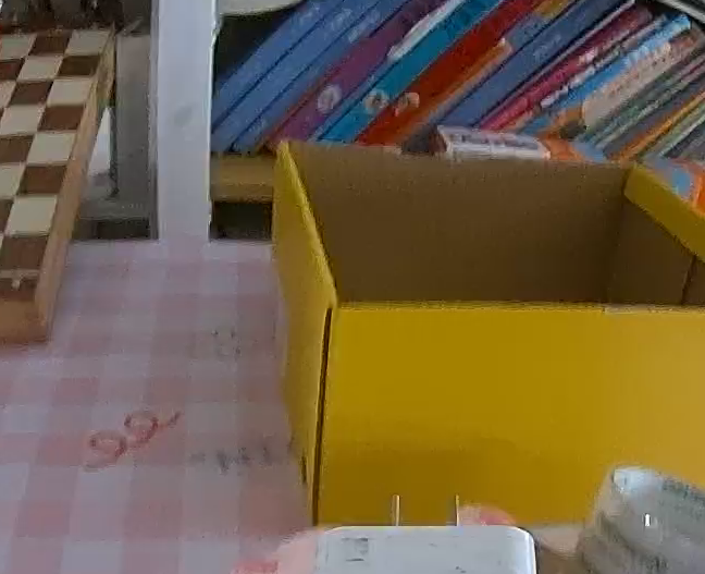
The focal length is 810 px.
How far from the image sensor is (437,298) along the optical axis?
21.61 inches

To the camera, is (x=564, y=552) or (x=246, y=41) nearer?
(x=564, y=552)

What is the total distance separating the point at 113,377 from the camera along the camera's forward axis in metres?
0.46

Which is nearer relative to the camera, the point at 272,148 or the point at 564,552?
the point at 564,552

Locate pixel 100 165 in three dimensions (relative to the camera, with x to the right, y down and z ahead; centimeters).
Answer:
(-21.7, -11.0, 67.6)

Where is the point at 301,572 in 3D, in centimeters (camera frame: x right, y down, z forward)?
(-1.8, 9.5, 26.0)

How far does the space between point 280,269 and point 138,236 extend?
11.09 inches

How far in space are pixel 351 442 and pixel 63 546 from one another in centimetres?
13.9

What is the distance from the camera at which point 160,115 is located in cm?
59.0

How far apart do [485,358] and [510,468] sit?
6.2 centimetres

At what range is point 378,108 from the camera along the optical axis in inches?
27.31

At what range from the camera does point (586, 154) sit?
2.249ft

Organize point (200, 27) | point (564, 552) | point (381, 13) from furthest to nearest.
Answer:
point (381, 13) > point (200, 27) > point (564, 552)

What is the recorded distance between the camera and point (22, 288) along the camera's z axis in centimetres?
45.4

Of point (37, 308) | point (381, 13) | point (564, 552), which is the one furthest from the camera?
point (381, 13)

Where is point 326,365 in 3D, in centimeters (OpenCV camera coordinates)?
(-1.0, 3.0, 30.9)

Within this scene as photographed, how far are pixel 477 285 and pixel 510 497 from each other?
0.713 ft

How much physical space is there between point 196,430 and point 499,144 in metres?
0.38

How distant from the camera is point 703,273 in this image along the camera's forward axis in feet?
1.46

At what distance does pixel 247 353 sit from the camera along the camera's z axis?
490mm

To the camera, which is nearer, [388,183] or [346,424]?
[346,424]

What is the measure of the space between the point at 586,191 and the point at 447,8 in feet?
0.76

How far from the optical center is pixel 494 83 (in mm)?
694
